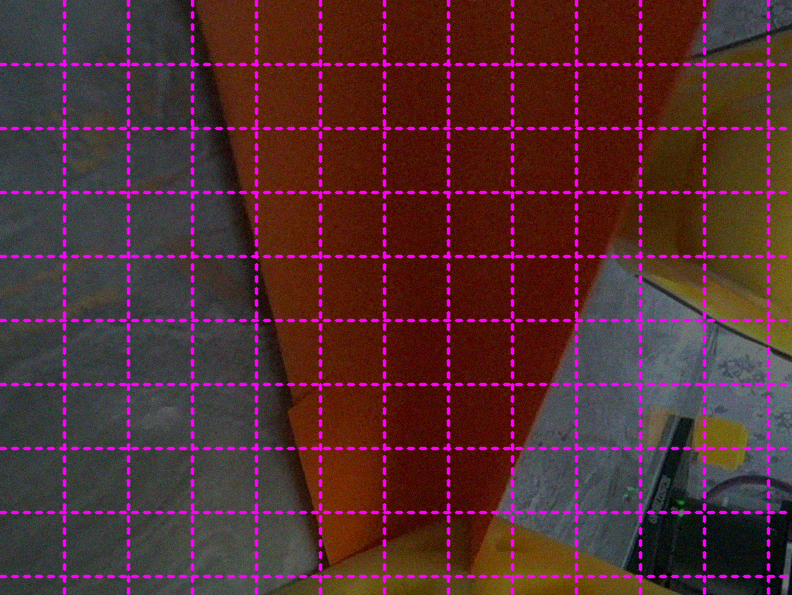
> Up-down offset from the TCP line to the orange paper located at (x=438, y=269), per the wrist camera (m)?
0.052 meters up
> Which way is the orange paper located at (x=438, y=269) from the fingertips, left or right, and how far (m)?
0.003 meters left
